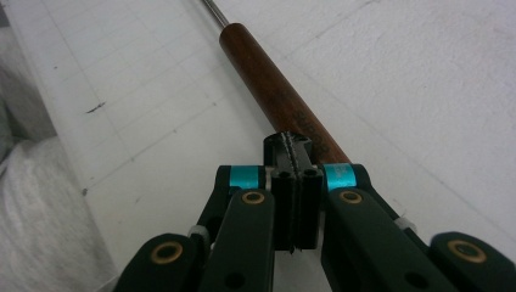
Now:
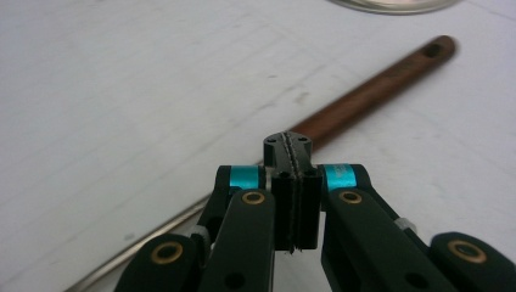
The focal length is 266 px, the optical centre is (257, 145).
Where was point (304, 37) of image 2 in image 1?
out of view
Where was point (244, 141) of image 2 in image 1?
[358, 28]
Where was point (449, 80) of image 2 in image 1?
out of view
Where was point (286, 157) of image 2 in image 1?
on the gripper
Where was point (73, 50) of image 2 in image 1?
out of view
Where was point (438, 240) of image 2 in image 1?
on the gripper
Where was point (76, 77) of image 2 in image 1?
out of view
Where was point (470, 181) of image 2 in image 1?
out of view
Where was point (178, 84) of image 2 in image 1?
out of view
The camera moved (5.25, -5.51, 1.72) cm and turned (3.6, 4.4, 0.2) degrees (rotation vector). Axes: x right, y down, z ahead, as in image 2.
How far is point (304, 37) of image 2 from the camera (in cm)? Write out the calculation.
In image 1: out of view, so can't triangulate
Depth by eye ≈ 18.4 cm
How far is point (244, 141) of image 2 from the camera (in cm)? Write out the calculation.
In image 1: (358, 28)
Lens distortion: small
Without the rotation = (358, 28) rotated by (-3.6, -4.4, -0.2) degrees = (333, 50)
Shift in y = 50 − 141 = -91 px
Pixels from centre = 50 − 145 = -95 px
Depth = (focal length × move down − pixels from centre × move ahead) / shift = (266 × (-5.51) − (-95) × 1.72) / (-91) = (-1465.66 − (-163.4)) / (-91) = -1302.26 / (-91) = 14.3 cm
